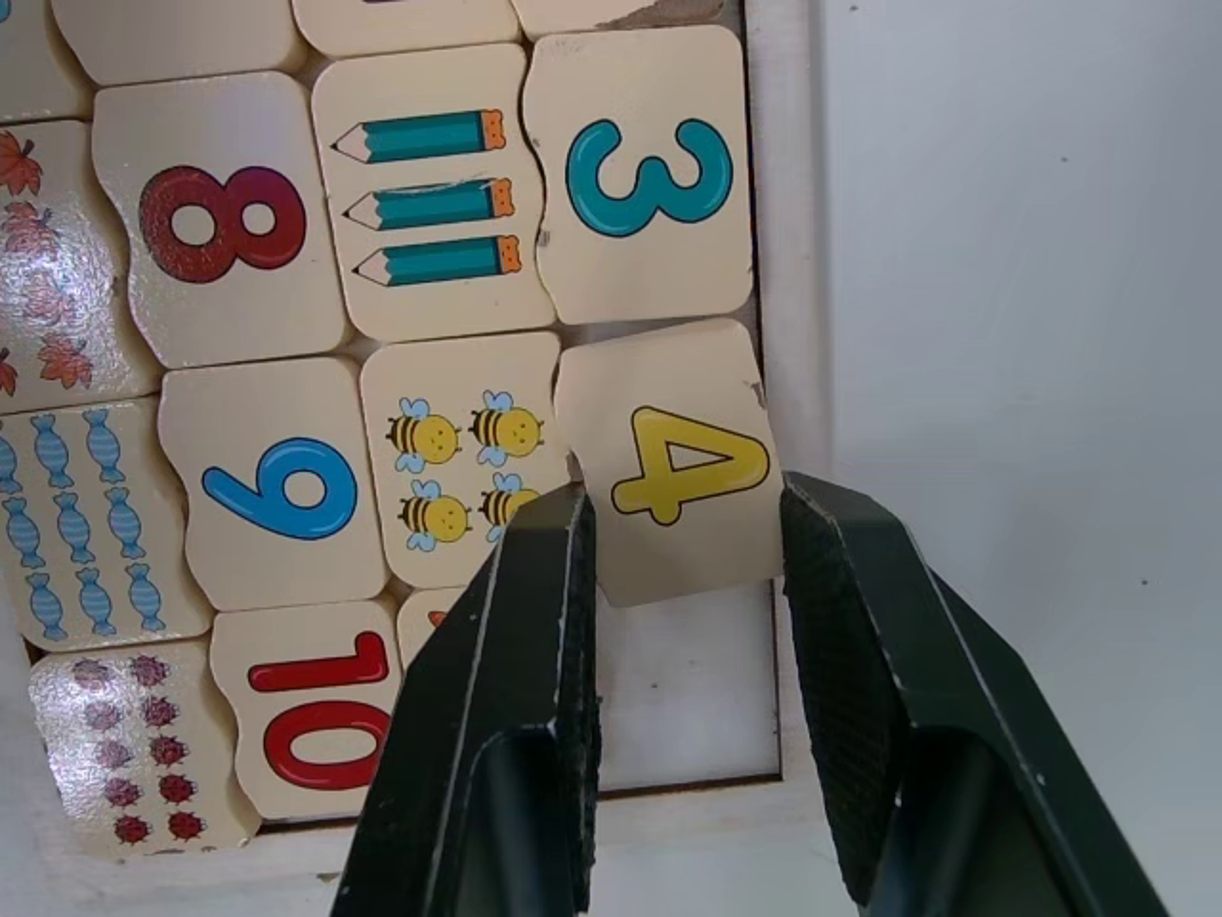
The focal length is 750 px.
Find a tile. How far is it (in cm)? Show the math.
Position in the image: (434, 186)
Opposite edges: (416, 54), (451, 335)
Size in pixels = sqrt((451 - 416)**2 + (335 - 54)**2) = 283 px
Real size ~ 3.7 cm
Depth = focal length * real size / size in pixels = 750 * 3.7 / 283 = 9.8 cm
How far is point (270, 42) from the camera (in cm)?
9.6
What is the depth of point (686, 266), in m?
0.11
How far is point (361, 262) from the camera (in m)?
0.10
